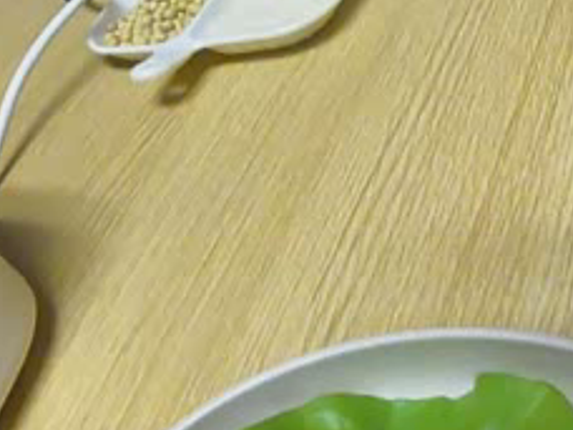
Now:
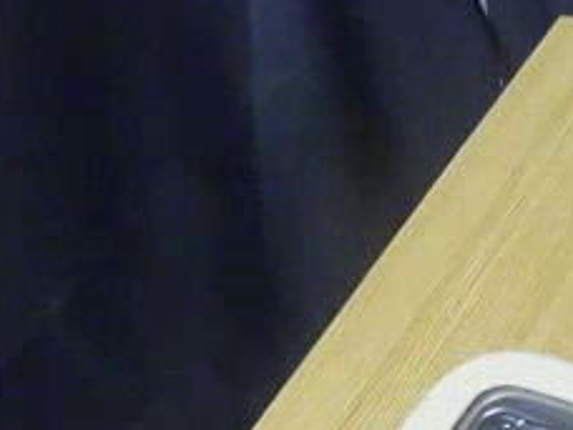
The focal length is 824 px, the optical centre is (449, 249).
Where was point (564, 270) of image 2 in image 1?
out of view
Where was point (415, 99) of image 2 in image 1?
out of view
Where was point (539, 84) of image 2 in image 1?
out of view
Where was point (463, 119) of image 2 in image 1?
hidden
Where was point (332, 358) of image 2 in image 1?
out of view
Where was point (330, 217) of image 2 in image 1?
out of view
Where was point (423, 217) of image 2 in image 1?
out of view
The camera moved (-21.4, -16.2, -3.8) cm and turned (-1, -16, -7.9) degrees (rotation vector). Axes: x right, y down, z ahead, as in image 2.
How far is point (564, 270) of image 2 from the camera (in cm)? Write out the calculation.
Match in image 1: out of view, so can't triangulate
Estimated depth ≈ 54.7 cm
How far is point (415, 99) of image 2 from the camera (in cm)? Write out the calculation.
Match in image 1: out of view, so can't triangulate
Estimated depth ≈ 105.5 cm
